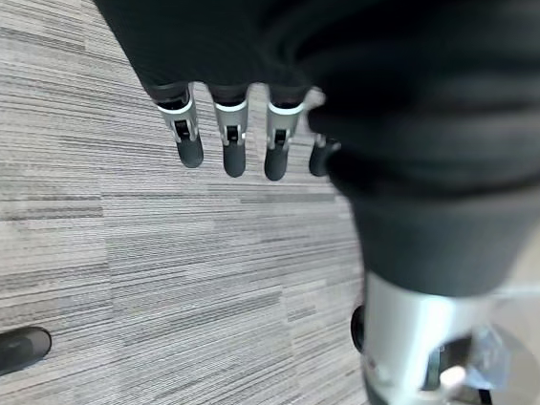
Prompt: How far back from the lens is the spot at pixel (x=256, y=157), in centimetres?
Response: 83.1

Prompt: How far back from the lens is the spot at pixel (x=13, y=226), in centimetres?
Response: 50.0

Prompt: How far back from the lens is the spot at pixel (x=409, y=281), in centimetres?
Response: 6.3

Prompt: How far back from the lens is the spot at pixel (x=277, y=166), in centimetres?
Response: 17.3

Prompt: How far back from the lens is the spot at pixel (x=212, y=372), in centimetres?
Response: 63.5

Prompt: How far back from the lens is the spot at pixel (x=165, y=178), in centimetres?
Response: 66.5

